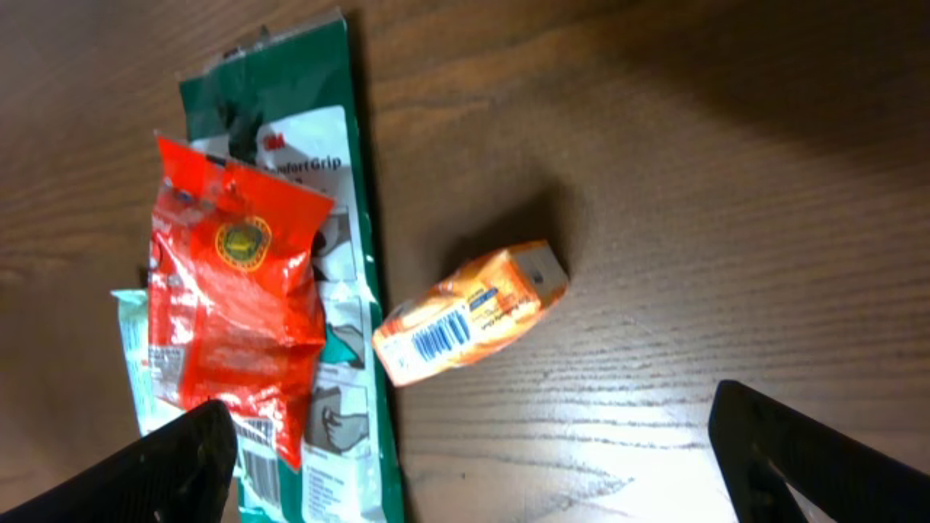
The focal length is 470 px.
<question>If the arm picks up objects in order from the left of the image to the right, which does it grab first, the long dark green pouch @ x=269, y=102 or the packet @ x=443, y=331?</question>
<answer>The long dark green pouch</answer>
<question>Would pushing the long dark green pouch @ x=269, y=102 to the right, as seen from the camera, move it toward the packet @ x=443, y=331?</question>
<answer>Yes</answer>
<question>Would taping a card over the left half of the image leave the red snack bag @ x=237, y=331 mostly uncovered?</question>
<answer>No</answer>
